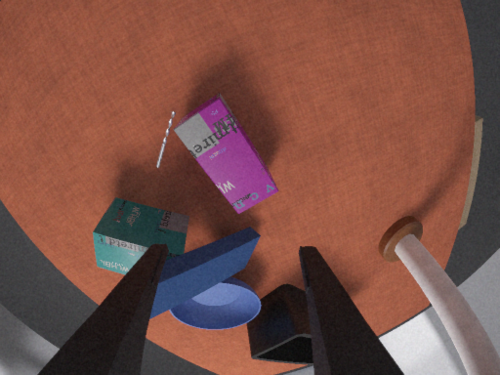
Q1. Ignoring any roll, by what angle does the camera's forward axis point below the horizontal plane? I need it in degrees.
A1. about 61°

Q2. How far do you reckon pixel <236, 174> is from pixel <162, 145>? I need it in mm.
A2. about 85 mm

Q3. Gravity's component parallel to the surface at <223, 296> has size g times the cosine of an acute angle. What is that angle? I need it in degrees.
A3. about 90°

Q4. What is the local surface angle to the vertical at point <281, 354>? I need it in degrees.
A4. about 0°

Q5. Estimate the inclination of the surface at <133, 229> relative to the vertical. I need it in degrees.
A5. about 0°

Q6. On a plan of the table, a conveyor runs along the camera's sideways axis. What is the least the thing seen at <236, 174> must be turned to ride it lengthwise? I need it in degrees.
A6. about 59°

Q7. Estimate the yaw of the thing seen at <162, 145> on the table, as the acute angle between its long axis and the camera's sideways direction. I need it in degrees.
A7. about 66°

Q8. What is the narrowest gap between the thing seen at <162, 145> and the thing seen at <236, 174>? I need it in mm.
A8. about 7 mm

